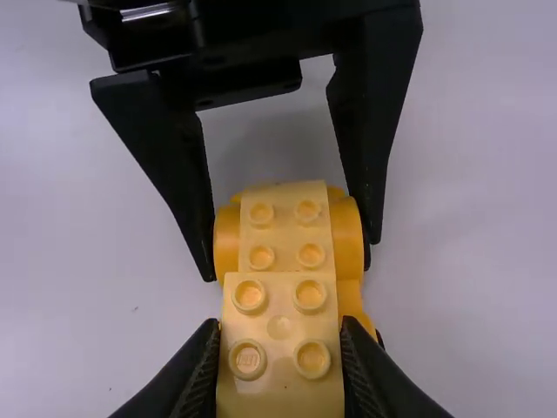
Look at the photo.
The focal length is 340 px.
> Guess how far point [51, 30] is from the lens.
Approximately 25.1 centimetres.
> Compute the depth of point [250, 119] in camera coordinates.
The camera is 19.0 centimetres from point [250, 119].
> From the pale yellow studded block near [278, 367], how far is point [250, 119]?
I get 14.0 centimetres.
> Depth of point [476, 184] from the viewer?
Roughly 15.8 centimetres.
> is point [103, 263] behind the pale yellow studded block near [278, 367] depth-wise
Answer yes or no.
yes
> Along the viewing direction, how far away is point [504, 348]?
I'd estimate 12.5 centimetres.
